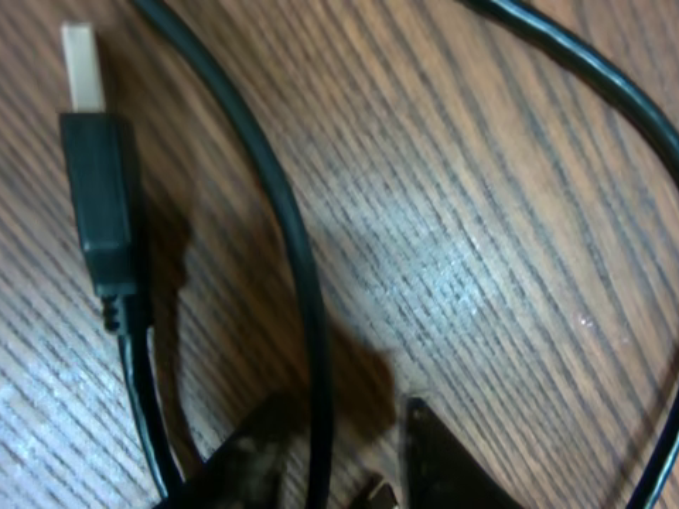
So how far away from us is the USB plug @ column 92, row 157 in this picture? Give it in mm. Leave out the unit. 69
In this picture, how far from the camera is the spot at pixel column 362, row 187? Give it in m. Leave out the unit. 0.093
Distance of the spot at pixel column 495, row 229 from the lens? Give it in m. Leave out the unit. 0.099
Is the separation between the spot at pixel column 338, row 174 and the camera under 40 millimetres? No
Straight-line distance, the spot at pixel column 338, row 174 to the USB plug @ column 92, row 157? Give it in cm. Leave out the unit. 4.3
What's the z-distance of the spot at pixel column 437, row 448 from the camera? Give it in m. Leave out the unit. 0.069
